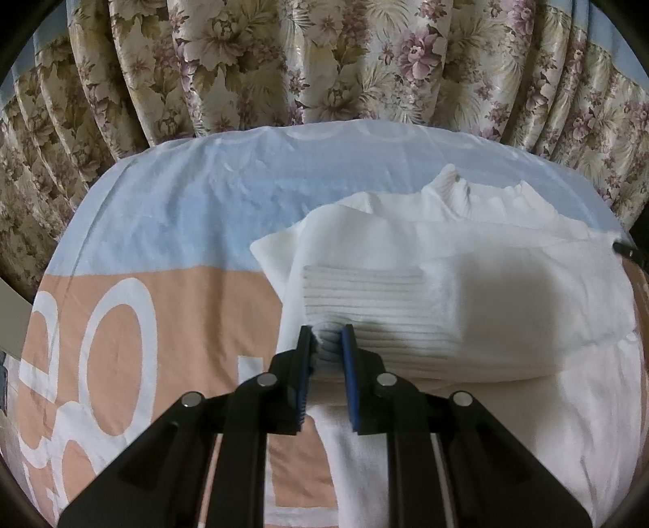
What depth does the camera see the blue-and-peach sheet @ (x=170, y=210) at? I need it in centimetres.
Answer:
It's 21cm away.
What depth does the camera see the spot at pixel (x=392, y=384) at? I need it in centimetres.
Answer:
It's 7cm away.
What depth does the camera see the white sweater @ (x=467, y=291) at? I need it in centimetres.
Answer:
It's 14cm away.
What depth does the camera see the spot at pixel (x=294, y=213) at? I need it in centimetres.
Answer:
It's 21cm away.
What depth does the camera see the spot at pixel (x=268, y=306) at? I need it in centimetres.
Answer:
It's 16cm away.
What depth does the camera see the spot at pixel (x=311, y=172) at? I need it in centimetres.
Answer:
It's 24cm away.
